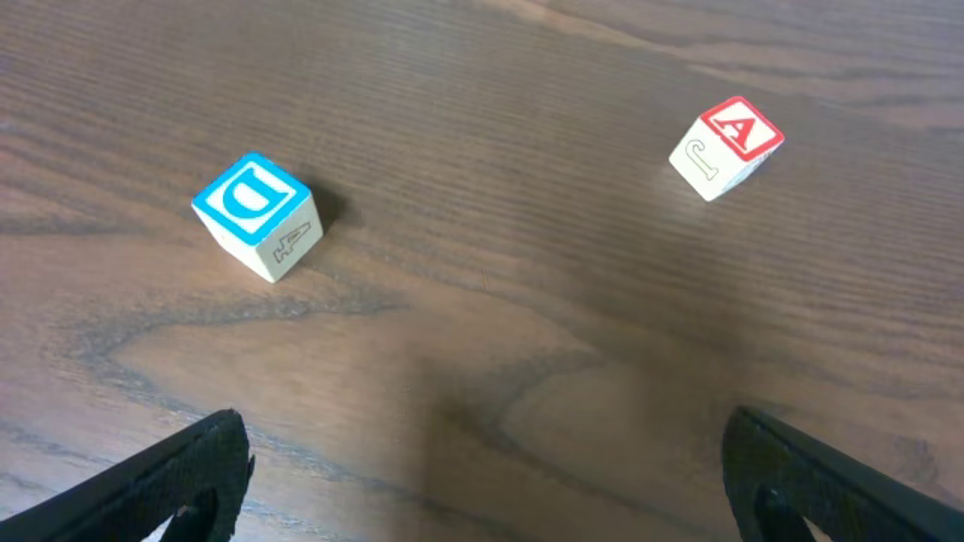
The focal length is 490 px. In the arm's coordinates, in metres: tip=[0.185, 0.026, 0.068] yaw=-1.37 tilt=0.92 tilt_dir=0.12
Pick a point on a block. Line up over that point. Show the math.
Block: pixel (256, 210)
Where the gripper would land: (450, 480)
Gap right in the picture ≈ -0.071 m
Gap up in the picture ≈ 0.081 m
Picture right, in the arm's axes = (cos(yaw), sin(yaw)) = (cos(-1.37), sin(-1.37)) = (0.199, -0.980)
Picture up, in the arm's axes = (-sin(yaw), cos(yaw)) = (0.980, 0.199)
Move = gap right · picture right + gap up · picture up = -0.071 · (0.199, -0.980) + 0.081 · (0.980, 0.199) = (0.065, 0.086) m
New position = tip + move = (0.185, 0.026) + (0.065, 0.086) = (0.250, 0.112) m
Distance to move = √(0.065² + 0.086²) = 0.108 m
Already lined up (within 0.02 m)? 0.108 ≥ 0.02, so no
